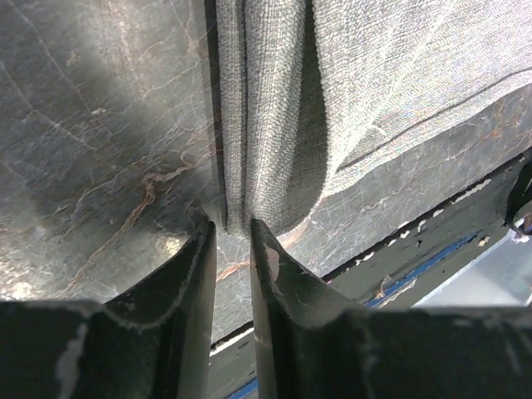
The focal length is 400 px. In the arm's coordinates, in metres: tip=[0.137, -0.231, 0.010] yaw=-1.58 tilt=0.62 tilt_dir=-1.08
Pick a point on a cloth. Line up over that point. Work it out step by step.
Cloth: pixel (374, 46)
Going straight down, the gripper lands at: (226, 224)
Offset right in the image ≈ 0.049 m
Offset up in the image ≈ 0.062 m
Image right, in the arm's axes = (cos(yaw), sin(yaw)) = (cos(-1.58), sin(-1.58)) = (-0.009, -1.000)
Image up, in the arm's axes = (-sin(yaw), cos(yaw)) = (1.000, -0.009)
Move = offset right × image right + offset up × image up = 0.049 × (-0.009, -1.000) + 0.062 × (1.000, -0.009) = (0.062, -0.050) m
Goal = tip + move = (0.137, -0.231) + (0.062, -0.050) = (0.199, -0.281) m
Length of the move = √(0.062² + (-0.050)²) = 0.080 m
Lined up already (within 0.02 m)? 0.080 ≥ 0.02, so no
